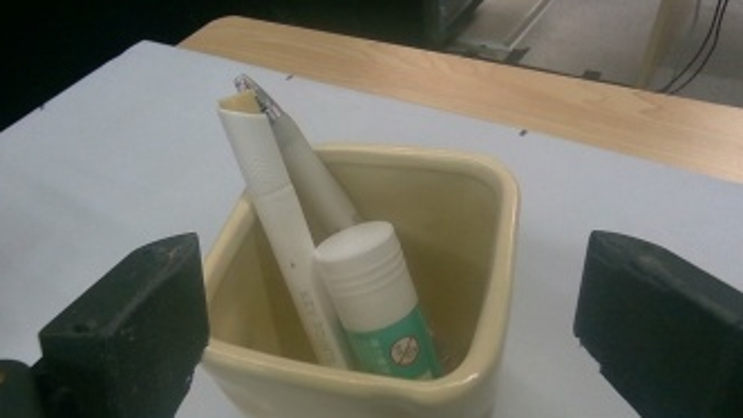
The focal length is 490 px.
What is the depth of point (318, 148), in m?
0.158
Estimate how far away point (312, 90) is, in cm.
38.5
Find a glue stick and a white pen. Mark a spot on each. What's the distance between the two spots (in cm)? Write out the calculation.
Glue stick: pixel (359, 258), depth: about 13.8 cm
White pen: pixel (269, 191), depth: about 14.0 cm
Gap in the image plane: about 3.2 cm
Depth gap = 14.0 - 13.8 = 0.2 cm
Total distance = sqrt(gap in the image plane^2 + depth gap^2) = sqrt(3.2^2 + 0.2^2) = 3.2 cm
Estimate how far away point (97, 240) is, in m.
0.316
